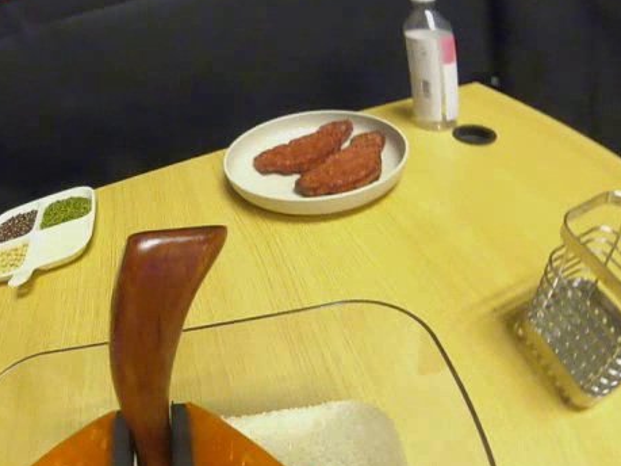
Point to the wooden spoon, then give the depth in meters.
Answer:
(156,320), 0.095 meters

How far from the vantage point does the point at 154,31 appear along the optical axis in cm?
52.1

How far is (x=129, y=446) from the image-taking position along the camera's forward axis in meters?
0.100

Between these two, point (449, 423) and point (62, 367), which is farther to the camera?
point (62, 367)

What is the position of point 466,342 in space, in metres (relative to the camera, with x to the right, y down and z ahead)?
(0.112, 0.080, 0.276)

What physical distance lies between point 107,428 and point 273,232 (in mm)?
302

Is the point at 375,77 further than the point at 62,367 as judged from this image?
Yes

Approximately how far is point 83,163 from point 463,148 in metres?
0.532

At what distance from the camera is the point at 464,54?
0.787 metres

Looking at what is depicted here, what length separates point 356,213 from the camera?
407 millimetres

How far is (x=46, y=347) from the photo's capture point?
301 mm

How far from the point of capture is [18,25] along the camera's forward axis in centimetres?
42.7

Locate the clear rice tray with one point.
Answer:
(363, 361)

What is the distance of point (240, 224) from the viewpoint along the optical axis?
0.418 m

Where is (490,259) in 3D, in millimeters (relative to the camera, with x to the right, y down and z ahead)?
(151, 24, 335)

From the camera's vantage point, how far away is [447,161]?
457mm

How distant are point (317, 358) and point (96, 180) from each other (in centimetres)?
50.3

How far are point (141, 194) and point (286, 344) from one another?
30.7 cm

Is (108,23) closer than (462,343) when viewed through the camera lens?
No
